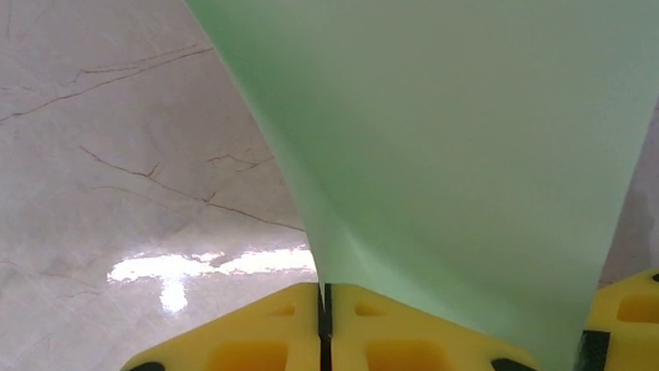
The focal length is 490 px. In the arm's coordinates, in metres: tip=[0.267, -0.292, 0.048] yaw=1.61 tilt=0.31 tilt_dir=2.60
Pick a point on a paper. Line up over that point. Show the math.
Paper: pixel (443, 39)
Where the gripper would land: (303, 243)
Gap right in the image: about 0.033 m
Gap up in the image: about 0.050 m
Image right, in the arm's axes = (cos(yaw), sin(yaw)) = (cos(1.61), sin(1.61)) = (-0.039, 0.999)
Image up, in the arm's axes = (-sin(yaw), cos(yaw)) = (-0.999, -0.039)
Move = gap right * image right + gap up * image up = 0.033 * (-0.039, 0.999) + 0.050 * (-0.999, -0.039) = (-0.051, 0.031) m
New position = tip + move = (0.267, -0.292) + (-0.051, 0.031) = (0.216, -0.261) m
Distance to move = sqrt((-0.051)^2 + 0.031^2) = 0.060 m
Lined up to begin with (within 0.02 m)? 0.060 >= 0.02, so no
